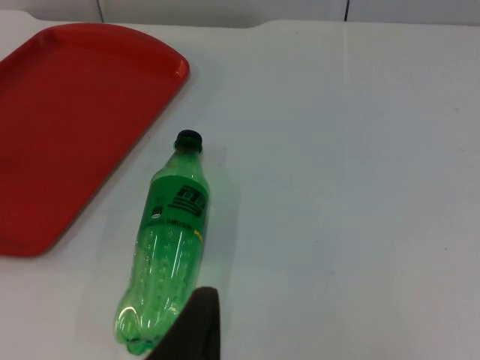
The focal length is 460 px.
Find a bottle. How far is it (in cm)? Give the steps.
Location: (169, 245)
Endpoints: (137, 235), (202, 252)
Size in pixels = √((202 - 137)² + (252 - 235)²) = 67 px
Real size ≈ 6.0 cm
Depth = focal length × real size / size in pixels = 460 × 6.0 / 67 = 41.2 cm
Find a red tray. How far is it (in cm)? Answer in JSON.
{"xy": [85, 86], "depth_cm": 62.7}
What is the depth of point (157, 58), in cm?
64.2
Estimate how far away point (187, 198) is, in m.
0.431
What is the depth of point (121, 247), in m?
0.463
